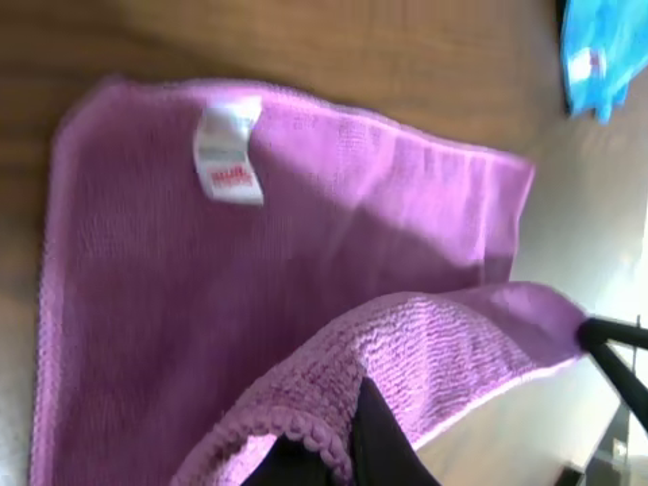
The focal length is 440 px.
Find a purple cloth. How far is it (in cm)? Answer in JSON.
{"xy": [196, 358], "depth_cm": 15.5}
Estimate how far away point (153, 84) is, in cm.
13.3
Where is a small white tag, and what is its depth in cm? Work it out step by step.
Pixel: (220, 142)
Edge pixels: (227, 102), (228, 202)
Span in the image = sqrt((228 - 227)^2 + (202 - 102)^2) = 100 px
Physical span ≈ 3.4 cm
Distance = focal length * physical span / span in the image = 440 * 3.4 / 100 = 15.0 cm
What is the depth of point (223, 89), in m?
0.149
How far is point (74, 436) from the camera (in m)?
0.129
